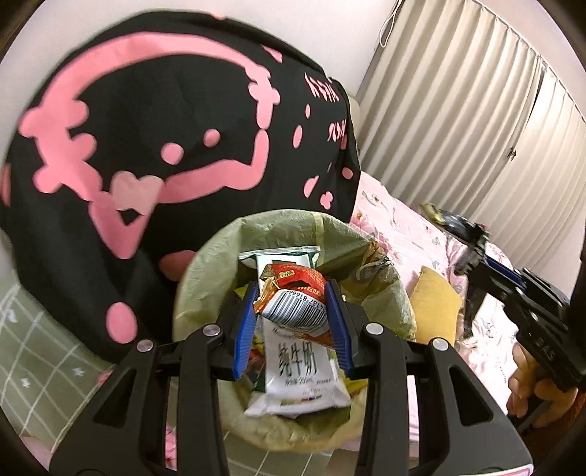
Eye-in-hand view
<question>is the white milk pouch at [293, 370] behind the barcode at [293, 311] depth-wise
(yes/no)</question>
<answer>yes</answer>
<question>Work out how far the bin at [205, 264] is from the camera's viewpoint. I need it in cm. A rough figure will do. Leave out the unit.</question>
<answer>17</answer>
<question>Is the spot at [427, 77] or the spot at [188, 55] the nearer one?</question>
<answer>spot at [188, 55]</answer>
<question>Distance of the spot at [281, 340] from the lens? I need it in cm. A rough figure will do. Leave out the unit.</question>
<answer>17</answer>
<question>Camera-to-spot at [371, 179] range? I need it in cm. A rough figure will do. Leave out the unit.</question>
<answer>133</answer>
